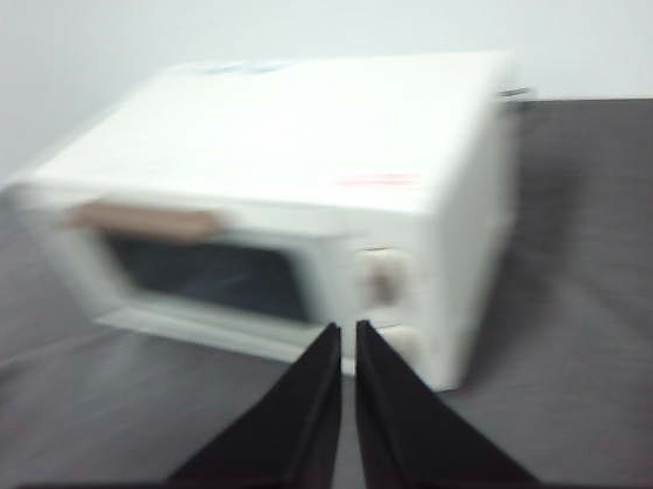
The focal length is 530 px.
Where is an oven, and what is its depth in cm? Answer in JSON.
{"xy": [301, 201], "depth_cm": 32.6}
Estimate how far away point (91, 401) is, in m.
0.498
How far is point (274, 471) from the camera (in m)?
0.068
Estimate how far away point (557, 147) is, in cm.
64.1
